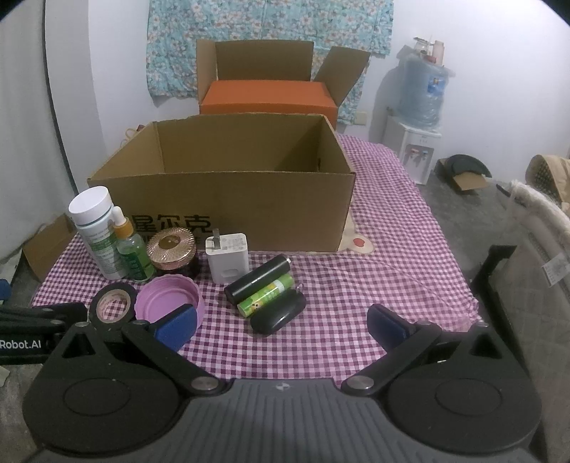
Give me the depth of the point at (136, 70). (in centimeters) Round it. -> 103 cm
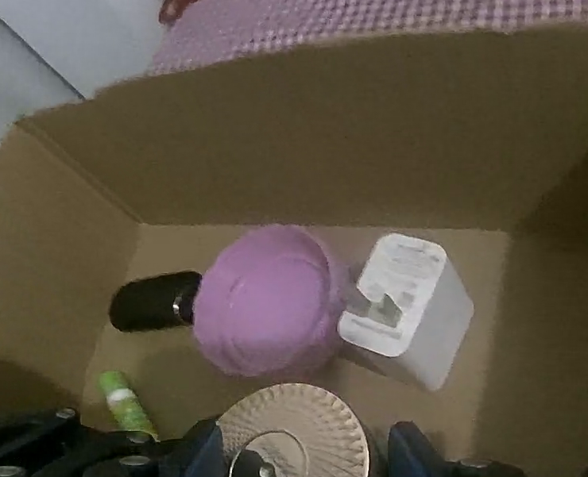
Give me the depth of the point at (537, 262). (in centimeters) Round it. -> 23 cm
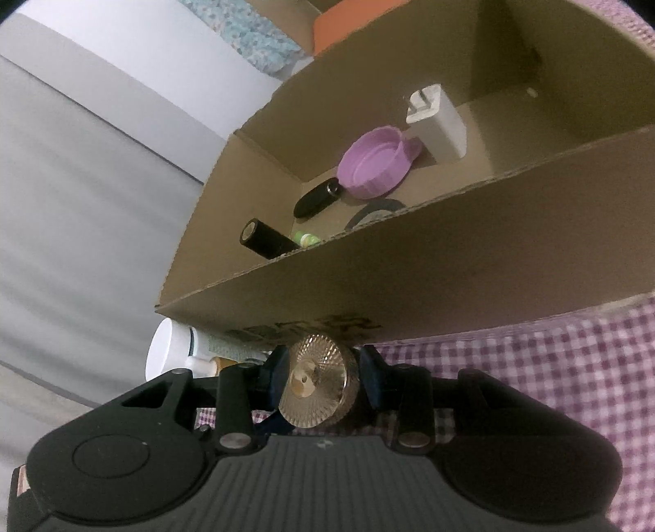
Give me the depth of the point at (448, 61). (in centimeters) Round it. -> 20 cm
